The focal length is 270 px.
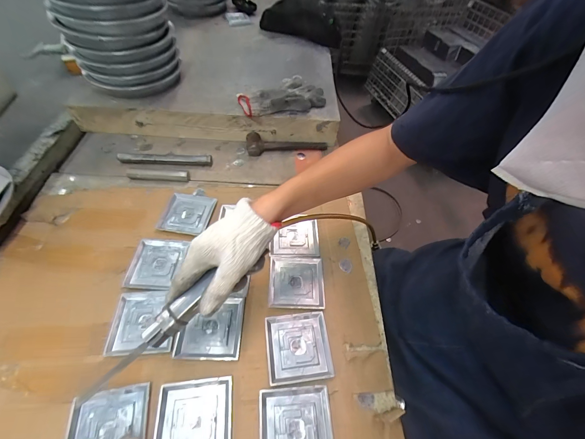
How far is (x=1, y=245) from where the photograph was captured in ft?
1.543

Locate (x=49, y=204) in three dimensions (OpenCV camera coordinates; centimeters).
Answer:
(-46.6, -2.8, 52.8)

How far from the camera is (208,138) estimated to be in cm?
65.8

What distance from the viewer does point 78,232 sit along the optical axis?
1.612 ft

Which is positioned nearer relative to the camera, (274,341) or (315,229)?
(274,341)

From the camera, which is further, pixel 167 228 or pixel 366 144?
pixel 167 228

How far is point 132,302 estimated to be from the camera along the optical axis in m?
0.424

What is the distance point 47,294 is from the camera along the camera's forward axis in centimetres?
42.4

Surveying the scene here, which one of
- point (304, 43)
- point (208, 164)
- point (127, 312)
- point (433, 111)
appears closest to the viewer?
point (433, 111)

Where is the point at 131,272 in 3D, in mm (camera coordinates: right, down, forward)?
(-265, 88, 452)

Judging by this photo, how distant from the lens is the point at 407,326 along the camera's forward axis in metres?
0.437

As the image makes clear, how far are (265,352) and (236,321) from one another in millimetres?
62

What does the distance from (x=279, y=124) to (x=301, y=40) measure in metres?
0.401

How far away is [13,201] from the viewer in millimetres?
484

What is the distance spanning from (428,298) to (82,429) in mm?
507

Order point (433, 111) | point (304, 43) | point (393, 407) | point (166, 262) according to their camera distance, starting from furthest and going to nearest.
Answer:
point (304, 43) → point (166, 262) → point (393, 407) → point (433, 111)

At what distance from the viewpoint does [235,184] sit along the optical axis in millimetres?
588

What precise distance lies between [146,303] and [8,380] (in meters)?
0.179

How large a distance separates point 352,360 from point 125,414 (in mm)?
303

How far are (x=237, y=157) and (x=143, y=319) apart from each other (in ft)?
1.255

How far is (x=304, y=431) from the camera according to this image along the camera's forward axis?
34.5 cm

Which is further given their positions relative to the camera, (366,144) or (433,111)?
(366,144)

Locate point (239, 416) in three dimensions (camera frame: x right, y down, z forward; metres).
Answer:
(-0.068, 0.252, 0.352)
